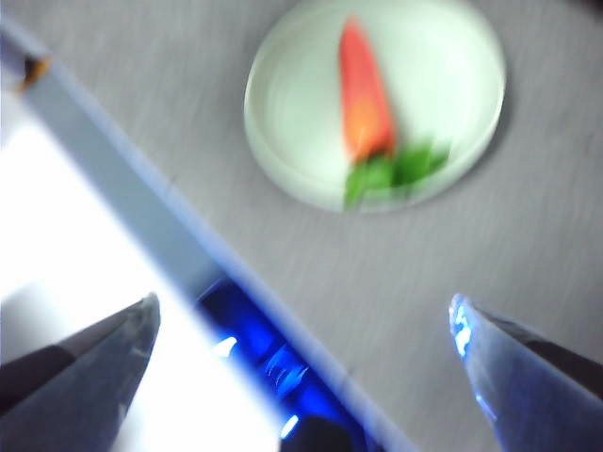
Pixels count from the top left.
TCP approach offset of the plate @ (453, 66): 246 mm
sideways offset of the plate @ (453, 66) from fingertips: Right 116 mm
in-hand camera vertical offset from the tool axis to the plate @ (453, 66): Up 67 mm
